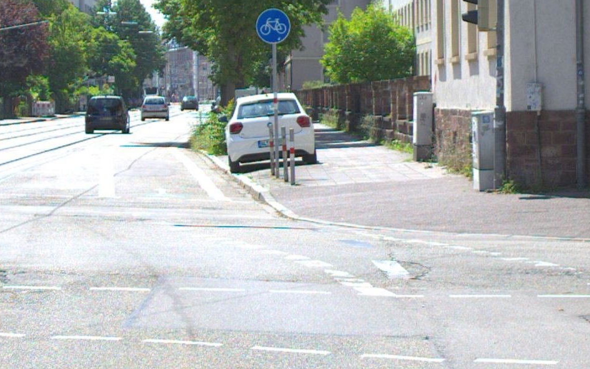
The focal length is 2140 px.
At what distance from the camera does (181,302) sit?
16.1 metres

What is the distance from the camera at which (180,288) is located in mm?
17174

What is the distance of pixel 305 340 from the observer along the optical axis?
14.0 m

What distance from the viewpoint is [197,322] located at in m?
14.7

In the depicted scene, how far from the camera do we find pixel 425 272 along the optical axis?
18958 mm

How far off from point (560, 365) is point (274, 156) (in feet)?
94.1

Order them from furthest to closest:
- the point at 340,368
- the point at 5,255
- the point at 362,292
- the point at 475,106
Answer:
the point at 475,106, the point at 5,255, the point at 362,292, the point at 340,368

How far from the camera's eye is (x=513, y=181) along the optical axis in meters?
29.4

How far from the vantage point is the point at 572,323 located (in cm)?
1513

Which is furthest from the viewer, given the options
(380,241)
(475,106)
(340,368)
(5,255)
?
(475,106)

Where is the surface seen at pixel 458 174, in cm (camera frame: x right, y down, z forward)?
(269, -17, 3540)

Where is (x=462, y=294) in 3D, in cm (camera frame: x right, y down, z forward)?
(135, 88, 1737)

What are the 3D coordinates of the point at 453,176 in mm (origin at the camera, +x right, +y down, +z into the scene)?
(2581, -132, 34949)

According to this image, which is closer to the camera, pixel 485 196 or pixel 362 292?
pixel 362 292

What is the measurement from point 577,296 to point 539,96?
12.0 m

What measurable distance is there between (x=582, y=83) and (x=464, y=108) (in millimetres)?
9766

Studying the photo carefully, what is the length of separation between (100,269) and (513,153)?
471 inches

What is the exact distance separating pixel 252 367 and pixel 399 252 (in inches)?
350

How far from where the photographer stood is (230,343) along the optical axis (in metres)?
13.7

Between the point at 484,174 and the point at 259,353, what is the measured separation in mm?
20880

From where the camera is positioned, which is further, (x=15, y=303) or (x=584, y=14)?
(x=584, y=14)

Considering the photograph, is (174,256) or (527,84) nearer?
(174,256)

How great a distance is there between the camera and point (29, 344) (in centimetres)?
1337
